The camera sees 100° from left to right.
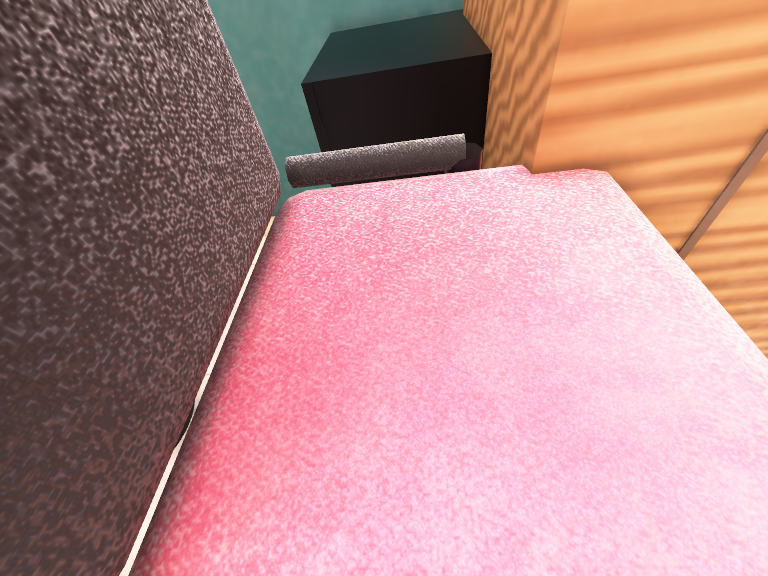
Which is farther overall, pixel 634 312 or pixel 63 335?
pixel 634 312

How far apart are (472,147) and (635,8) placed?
0.215 metres

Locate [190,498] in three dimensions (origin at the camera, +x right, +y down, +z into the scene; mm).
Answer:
(-139, 151, 230)

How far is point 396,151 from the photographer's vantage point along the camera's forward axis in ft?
1.538

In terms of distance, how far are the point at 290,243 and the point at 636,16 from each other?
42.7cm

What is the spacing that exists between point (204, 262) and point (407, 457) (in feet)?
0.762

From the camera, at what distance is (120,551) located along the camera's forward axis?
19.2 centimetres

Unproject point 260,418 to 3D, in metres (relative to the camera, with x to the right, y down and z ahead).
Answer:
(-0.100, 0.106, 0.260)

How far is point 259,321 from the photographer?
0.329 metres

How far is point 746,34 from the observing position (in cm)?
31.6

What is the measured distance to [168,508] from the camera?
232 millimetres

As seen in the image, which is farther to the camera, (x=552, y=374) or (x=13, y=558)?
(x=552, y=374)

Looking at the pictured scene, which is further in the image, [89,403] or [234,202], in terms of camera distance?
[234,202]

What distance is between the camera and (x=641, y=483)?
0.198 metres

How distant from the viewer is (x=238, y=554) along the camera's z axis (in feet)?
0.667

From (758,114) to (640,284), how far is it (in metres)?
0.290

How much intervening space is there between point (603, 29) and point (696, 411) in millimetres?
352

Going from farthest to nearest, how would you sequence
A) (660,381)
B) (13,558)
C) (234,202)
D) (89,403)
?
(234,202) > (660,381) > (89,403) > (13,558)

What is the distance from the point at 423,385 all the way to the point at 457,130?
0.603 metres

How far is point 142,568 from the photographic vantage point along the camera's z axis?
0.694 feet

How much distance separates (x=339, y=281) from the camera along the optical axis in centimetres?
35.1

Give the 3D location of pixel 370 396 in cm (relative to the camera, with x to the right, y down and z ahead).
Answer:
(-1.1, 8.8, 25.9)

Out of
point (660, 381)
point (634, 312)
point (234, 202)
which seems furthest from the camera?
point (234, 202)
